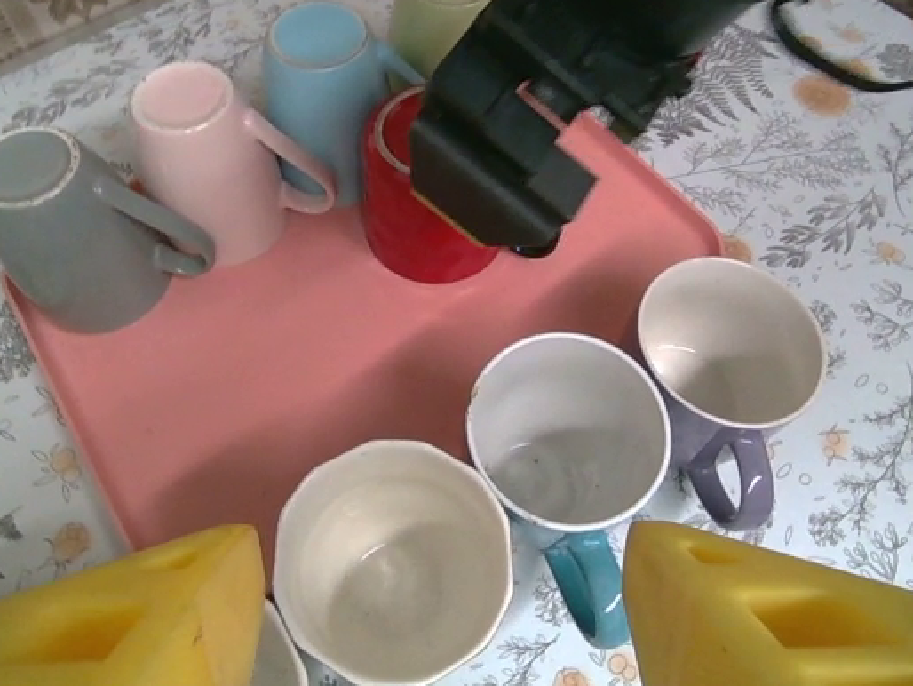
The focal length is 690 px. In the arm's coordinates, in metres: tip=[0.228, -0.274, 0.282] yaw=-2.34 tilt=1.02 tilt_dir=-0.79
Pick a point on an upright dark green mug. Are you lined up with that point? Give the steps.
Upright dark green mug: at (389, 558)
Spot straight below the gripper: (427, 664)
Error right in the picture ≈ -0.017 m
Error up in the picture ≈ 0.056 m
Picture right, in the arm's axes = (cos(yaw), sin(yaw)) = (cos(-2.34), sin(-2.34)) = (-0.696, -0.718)
Picture up, in the arm's axes = (-sin(yaw), cos(yaw)) = (0.718, -0.696)
Move = error right × picture right + error up × picture up = -0.017 × (-0.696, -0.718) + 0.056 × (0.718, -0.696) = (0.052, -0.027) m
New position = tip + move = (0.228, -0.274) + (0.052, -0.027) = (0.280, -0.301) m
Length of the move = √(0.052² + (-0.027)²) = 0.059 m
Lined up (within 0.02 m)? 0.059 ≥ 0.02, so no
